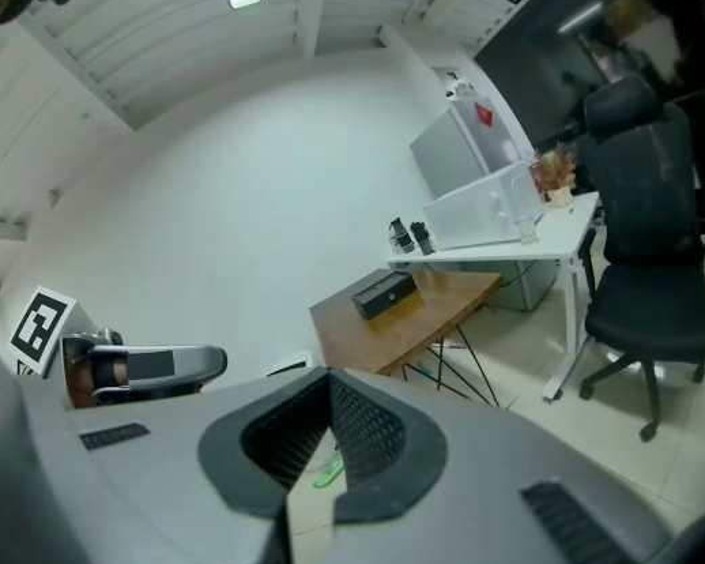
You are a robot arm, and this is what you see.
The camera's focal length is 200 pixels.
Give me the depth of point (285, 160).
~50.6 in

Find the distance between point (345, 195) and the camera.
~56.2 in

Depth reading at point (451, 135)?
~43.2 in

What distance is point (180, 158) from the camera at?
~41.8 in

